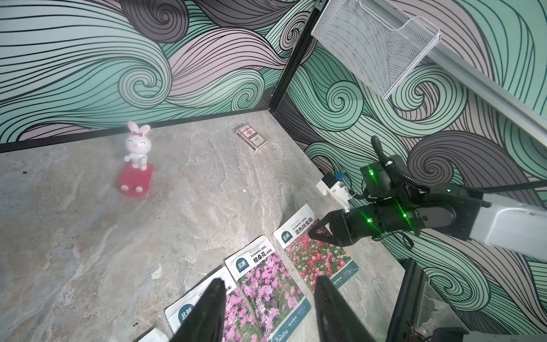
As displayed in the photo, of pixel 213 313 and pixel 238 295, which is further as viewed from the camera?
pixel 238 295

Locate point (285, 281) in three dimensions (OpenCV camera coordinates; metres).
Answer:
(0.034, 0.212, 0.406)

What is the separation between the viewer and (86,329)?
0.258 m

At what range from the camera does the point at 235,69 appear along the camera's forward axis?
57.2 cm

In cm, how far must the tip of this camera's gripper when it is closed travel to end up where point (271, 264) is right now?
34.3

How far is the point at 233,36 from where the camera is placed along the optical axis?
494 millimetres

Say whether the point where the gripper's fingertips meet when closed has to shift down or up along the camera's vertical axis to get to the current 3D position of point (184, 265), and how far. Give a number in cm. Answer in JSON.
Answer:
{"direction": "down", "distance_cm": 10.4}

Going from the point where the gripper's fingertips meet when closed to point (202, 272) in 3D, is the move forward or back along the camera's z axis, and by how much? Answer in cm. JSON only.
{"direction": "forward", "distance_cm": 25.9}

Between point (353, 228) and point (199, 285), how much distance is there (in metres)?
0.303

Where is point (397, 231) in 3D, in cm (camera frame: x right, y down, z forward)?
(23.2, 9.7, 34.8)

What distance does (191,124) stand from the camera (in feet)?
1.772

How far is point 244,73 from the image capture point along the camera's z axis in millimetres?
608

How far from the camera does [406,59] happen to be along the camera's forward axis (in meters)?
0.430

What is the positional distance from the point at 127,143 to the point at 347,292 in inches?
22.01

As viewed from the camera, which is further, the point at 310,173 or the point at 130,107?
the point at 310,173

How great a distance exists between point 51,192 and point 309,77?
0.717 meters

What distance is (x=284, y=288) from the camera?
1.306 ft

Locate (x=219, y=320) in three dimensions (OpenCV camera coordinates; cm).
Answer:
(-2.1, 5.8, 8.1)

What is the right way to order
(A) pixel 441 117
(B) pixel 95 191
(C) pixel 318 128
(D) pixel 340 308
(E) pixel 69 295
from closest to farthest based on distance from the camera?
(D) pixel 340 308, (E) pixel 69 295, (B) pixel 95 191, (A) pixel 441 117, (C) pixel 318 128

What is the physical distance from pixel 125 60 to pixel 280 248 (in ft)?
1.620

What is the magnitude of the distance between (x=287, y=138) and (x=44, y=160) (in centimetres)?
60.2

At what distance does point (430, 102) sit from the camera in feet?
1.600

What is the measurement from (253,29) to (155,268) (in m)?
0.569

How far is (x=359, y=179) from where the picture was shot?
0.674m

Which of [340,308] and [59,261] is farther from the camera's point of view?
[59,261]

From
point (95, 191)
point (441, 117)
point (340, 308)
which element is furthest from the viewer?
point (441, 117)

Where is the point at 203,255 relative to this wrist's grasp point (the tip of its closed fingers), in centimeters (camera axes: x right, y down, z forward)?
(-12.7, 9.6, 27.5)
